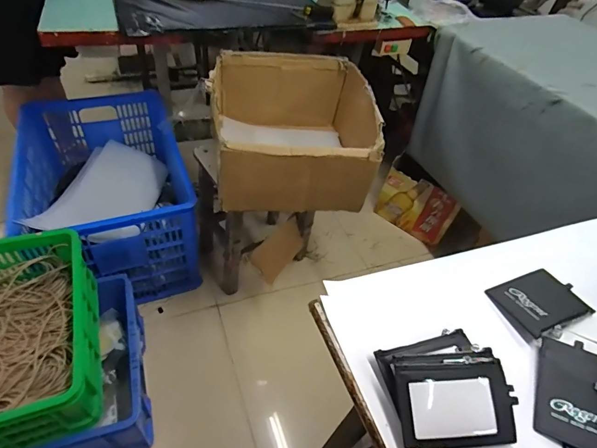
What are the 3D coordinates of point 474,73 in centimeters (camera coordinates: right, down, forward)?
(54.0, -46.5, 119.2)

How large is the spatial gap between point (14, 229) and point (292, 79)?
0.88m

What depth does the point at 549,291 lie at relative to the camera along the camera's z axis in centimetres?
49.2

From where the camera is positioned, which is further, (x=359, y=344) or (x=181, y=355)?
(x=181, y=355)

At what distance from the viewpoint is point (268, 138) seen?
3.904ft

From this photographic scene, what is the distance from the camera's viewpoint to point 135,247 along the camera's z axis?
1049mm

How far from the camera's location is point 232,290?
129.6 centimetres

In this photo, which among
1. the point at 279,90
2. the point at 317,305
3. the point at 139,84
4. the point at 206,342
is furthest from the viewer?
the point at 139,84

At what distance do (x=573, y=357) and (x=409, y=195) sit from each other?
1.17 m

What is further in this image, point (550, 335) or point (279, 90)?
point (279, 90)

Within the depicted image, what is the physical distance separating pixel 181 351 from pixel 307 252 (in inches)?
24.15

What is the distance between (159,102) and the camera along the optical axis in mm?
1461

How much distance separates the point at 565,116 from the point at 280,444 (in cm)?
126.6

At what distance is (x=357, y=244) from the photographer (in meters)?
1.75

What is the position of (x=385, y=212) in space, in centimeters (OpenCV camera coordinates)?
(38.8, -5.1, 171.1)

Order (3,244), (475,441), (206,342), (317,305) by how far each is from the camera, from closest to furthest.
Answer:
(475,441) → (317,305) → (3,244) → (206,342)

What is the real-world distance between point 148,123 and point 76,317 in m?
1.01

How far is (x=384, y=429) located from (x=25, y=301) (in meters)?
0.85

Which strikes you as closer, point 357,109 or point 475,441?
point 475,441

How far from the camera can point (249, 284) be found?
52.08 inches

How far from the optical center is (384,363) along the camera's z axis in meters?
0.38

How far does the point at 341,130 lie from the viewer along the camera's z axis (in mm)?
1195

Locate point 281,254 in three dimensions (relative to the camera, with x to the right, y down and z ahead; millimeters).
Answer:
(-55, 91, 1106)
